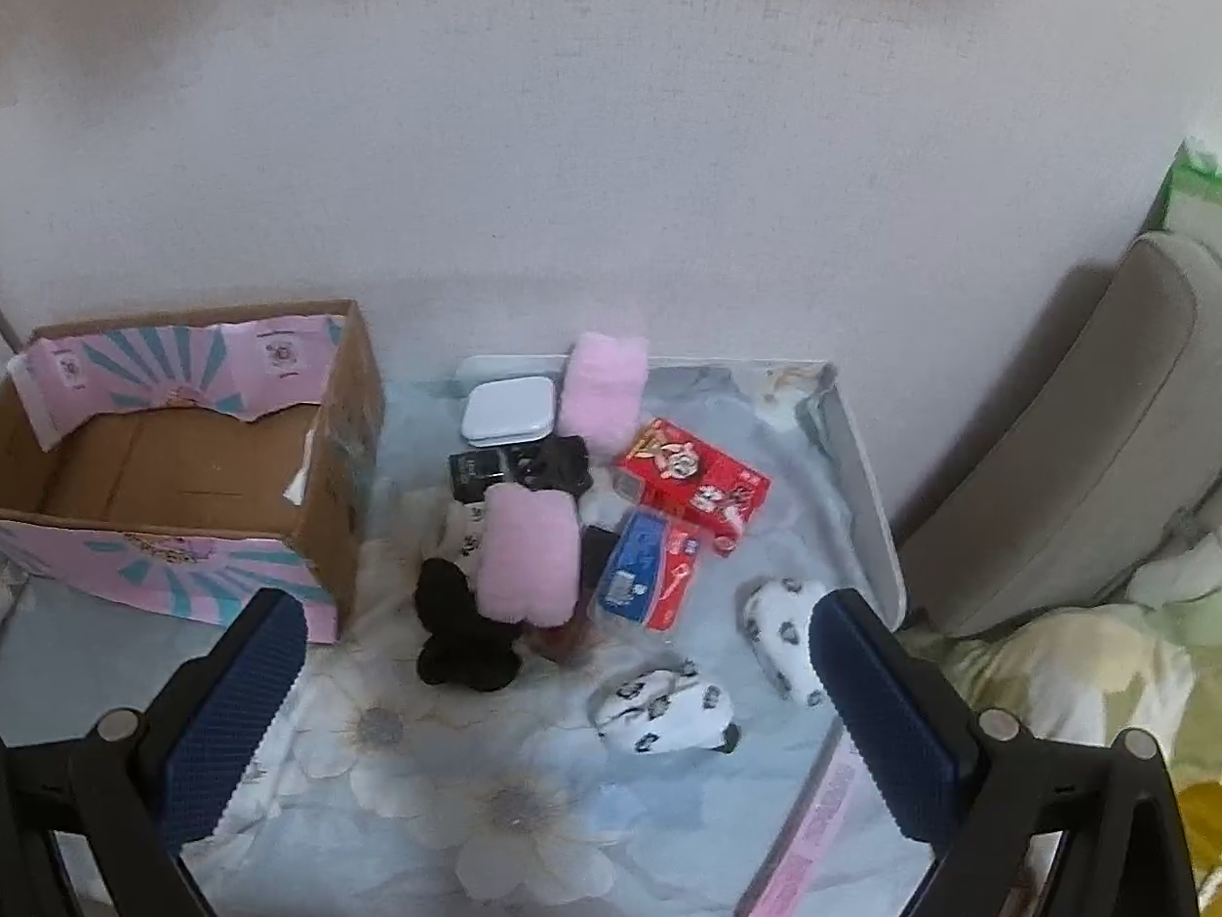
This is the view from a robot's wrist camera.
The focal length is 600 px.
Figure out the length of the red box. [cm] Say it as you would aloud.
Eight centimetres.
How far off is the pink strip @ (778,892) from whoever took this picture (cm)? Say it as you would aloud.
Twenty-two centimetres.
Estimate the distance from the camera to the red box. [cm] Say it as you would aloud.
Thirty-five centimetres.
